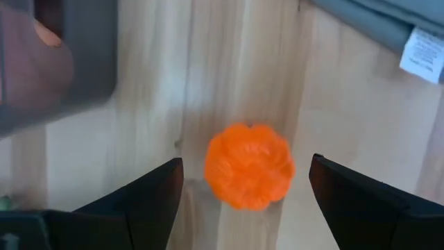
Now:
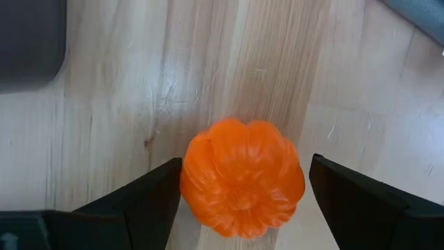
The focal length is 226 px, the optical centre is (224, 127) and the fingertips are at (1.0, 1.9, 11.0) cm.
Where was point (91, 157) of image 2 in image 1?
[136, 156]
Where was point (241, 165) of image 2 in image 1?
[247, 156]
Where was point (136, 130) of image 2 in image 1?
[168, 134]
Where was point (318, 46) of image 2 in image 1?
[305, 64]
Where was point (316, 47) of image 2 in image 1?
[303, 65]
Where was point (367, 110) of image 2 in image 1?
[348, 112]
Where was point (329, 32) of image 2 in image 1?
[313, 52]
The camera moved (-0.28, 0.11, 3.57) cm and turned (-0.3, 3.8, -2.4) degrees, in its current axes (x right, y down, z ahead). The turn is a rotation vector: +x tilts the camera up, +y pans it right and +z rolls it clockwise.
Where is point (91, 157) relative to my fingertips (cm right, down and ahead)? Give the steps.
In image 1: (136, 156)
Lens distortion: small
With the camera's turn undone = (136, 156) rotated by (0.3, -3.8, 2.4) degrees = (117, 151)
Shift in x = 117 - 91 = 26 px
Pixels from centre = 117 - 224 = -107 px
Depth = (focal length × move right - pixels from centre × move ahead) / shift = (226 × (-0.28) - (-107) × 3.57) / 26 = (-63.28 - (-381.99)) / 26 = 318.71 / 26 = 12.3 cm
Right of the camera = (x - centre x) × depth / focal length = (91 - 224) × 12.3 / 226 = -7.2 cm
Down from the camera = (y - centre y) × depth / focal length = (157 - 127) × 12.3 / 226 = 1.6 cm
Offset = (right, down, depth) - fingertips = (-7.2, 1.6, 12.3) - (1.0, 1.9, 11.0) = (-8.2, -0.3, 1.3) cm
Between the fingers? no
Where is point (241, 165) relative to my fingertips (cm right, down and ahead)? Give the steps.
In image 1: (247, 156)
Lens distortion: small, but the point shifts too little to triangulate reliably
Depth ≈ 8.0 cm
Right of the camera = (x - centre x) × depth / focal length = (241 - 224) × 8.0 / 226 = 0.6 cm
Down from the camera = (y - centre y) × depth / focal length = (165 - 127) × 8.0 / 226 = 1.3 cm
Offset = (right, down, depth) - fingertips = (0.6, 1.3, 8.0) - (1.0, 1.9, 11.0) = (-0.4, -0.6, -3.0) cm
Between the fingers? maybe
